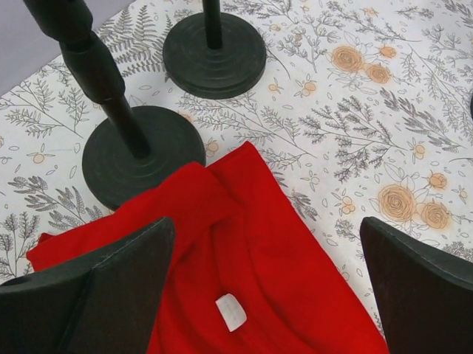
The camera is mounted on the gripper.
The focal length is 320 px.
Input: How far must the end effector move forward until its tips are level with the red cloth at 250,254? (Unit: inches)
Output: 1.6 in
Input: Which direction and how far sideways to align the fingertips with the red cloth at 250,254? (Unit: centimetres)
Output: left: 1.8 cm
